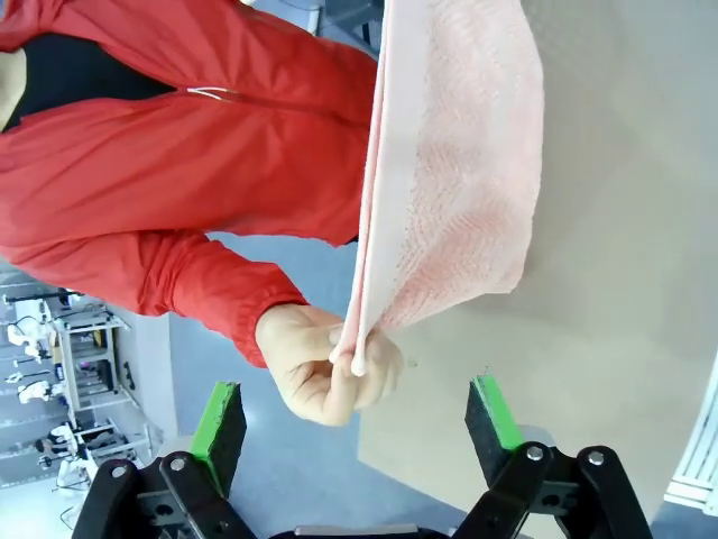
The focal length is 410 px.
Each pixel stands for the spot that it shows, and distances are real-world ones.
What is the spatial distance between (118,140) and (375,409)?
64.9cm

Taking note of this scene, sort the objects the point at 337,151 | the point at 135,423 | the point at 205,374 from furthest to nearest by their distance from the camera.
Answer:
1. the point at 135,423
2. the point at 205,374
3. the point at 337,151

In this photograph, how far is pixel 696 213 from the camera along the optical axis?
1.340 ft

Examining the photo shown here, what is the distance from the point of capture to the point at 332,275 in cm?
203.1

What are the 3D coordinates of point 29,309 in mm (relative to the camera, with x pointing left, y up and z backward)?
(3836, -392, -3639)

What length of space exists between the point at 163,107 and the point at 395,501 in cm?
207.6

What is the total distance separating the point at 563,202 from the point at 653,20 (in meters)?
0.33

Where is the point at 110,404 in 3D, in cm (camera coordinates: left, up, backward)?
(313.1, -162.9, -430.6)

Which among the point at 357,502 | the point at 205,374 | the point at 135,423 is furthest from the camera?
the point at 135,423

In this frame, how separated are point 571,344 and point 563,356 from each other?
0.075ft

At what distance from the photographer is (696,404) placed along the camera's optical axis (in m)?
0.41

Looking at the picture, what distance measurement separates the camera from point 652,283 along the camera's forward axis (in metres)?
0.46

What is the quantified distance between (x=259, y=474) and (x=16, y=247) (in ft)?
8.85

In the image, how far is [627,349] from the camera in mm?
484

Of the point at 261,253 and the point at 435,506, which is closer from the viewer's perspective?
the point at 435,506

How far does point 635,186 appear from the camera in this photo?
46.3 centimetres

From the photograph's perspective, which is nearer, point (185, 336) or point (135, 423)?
point (185, 336)

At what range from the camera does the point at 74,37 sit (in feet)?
1.18

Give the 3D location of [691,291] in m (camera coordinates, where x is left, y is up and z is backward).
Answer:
(-0.452, -0.021, -0.419)

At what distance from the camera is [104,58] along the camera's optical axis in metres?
0.39

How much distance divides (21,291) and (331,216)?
489.5cm

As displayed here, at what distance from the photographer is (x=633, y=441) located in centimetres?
47.4
